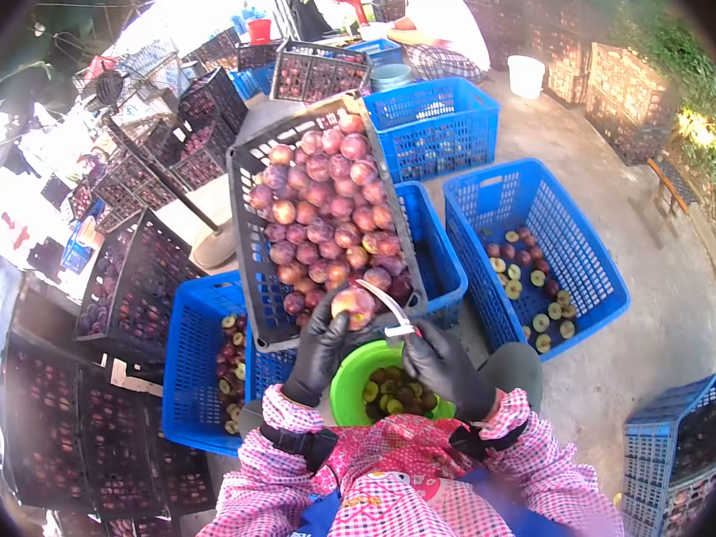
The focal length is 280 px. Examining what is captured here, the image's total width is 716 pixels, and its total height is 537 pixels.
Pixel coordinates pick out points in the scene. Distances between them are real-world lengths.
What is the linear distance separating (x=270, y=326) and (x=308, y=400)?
0.255m

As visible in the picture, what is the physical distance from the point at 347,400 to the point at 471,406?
42.3cm

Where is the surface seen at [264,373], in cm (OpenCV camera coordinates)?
(-26.0, 29.2, 69.4)

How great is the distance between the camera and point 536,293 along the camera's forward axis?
2.508 feet

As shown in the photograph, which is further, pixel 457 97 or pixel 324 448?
pixel 457 97

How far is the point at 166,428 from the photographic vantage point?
57.8 cm

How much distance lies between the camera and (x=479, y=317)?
806mm

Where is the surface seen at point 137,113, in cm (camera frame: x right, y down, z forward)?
(-156.7, -112.8, 124.4)

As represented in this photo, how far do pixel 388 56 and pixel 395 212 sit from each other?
5.553 ft

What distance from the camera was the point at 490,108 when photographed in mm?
869

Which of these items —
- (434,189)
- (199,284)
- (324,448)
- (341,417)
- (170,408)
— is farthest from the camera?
(434,189)

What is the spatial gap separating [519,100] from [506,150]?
1.922 feet

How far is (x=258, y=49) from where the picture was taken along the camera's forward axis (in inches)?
71.12

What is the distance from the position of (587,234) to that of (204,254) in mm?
1627

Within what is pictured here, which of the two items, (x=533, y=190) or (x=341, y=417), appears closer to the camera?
(x=341, y=417)

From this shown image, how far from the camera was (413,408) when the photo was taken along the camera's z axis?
67.4 centimetres

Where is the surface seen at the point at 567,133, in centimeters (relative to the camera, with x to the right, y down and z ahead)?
(118.8, -77.3, 107.7)

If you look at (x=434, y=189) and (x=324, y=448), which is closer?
(x=324, y=448)

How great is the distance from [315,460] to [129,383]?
4.883 feet

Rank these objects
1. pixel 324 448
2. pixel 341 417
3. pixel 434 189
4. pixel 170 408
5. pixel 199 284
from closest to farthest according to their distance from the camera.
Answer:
pixel 324 448 < pixel 341 417 < pixel 170 408 < pixel 199 284 < pixel 434 189

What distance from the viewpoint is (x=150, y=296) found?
0.714 meters

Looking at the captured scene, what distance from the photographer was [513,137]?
1.150m

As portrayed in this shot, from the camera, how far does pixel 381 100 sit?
45.15 inches
